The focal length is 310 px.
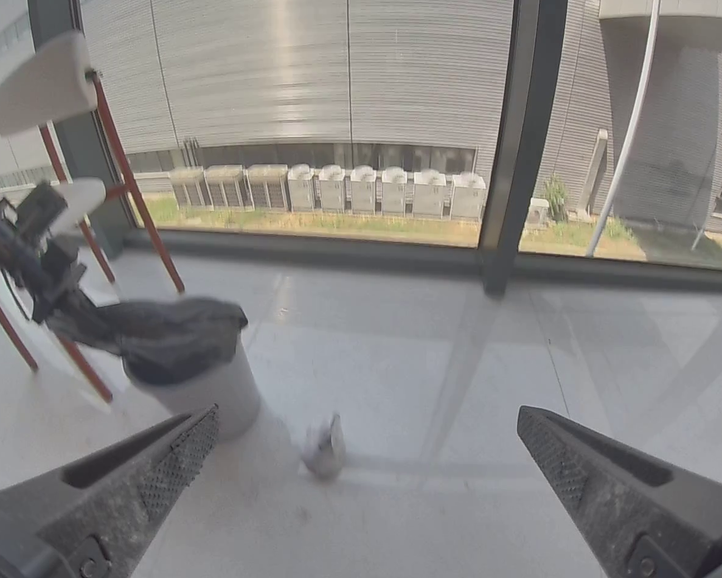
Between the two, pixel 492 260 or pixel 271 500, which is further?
pixel 492 260

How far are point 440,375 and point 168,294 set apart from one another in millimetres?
888

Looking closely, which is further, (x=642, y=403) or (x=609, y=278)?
(x=609, y=278)

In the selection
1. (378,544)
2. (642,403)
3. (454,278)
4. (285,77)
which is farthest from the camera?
(454,278)

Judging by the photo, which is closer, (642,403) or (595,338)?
(642,403)

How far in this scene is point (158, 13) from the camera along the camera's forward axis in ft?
2.13

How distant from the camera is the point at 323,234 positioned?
43.42 inches

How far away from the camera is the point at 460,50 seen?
2.175 feet

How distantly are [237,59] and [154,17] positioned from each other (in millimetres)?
346

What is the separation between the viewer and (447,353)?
0.78m

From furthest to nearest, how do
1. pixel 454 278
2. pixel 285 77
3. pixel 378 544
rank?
pixel 454 278, pixel 285 77, pixel 378 544

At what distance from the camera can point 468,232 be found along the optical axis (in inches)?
39.74

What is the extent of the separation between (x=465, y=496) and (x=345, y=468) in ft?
0.76

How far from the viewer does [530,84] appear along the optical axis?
557mm

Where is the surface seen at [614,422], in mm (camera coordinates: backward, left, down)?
(-585, -583, 324)

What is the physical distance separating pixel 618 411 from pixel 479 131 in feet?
2.70

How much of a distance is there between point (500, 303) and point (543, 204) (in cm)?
35.6

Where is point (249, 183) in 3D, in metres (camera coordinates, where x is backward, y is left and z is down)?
(-1.015, 0.385, -0.357)

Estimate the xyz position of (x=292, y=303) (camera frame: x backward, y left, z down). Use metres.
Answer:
(-0.931, 0.204, 0.045)

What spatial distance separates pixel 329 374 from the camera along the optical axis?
74.6 cm

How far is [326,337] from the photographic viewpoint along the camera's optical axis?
831 millimetres

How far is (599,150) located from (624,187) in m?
0.17

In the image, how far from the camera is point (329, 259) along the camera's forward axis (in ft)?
3.46
